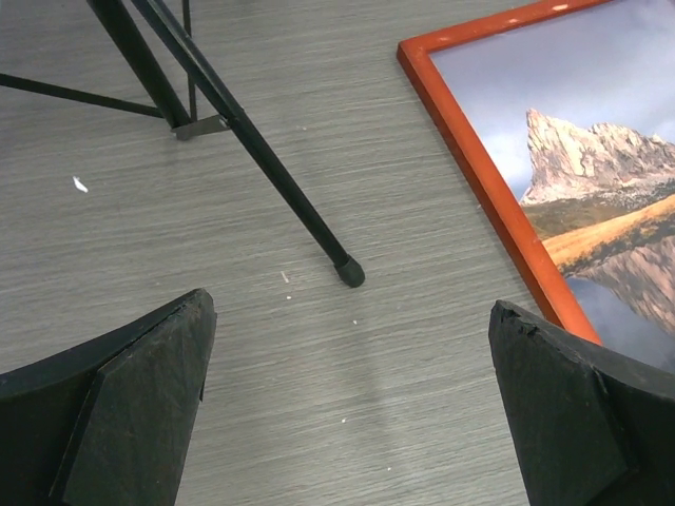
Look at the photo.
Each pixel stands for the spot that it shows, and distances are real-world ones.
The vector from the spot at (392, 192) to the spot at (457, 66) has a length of 15.5 cm.
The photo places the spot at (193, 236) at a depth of 38.4 cm.
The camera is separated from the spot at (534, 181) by 39.6 cm.
